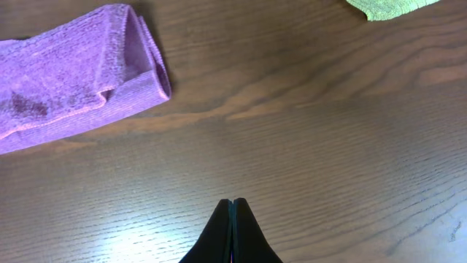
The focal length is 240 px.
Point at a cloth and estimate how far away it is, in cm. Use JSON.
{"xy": [83, 73], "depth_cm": 22.3}
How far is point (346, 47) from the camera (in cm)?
26.4
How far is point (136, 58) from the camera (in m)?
0.24
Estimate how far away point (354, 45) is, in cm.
26.5
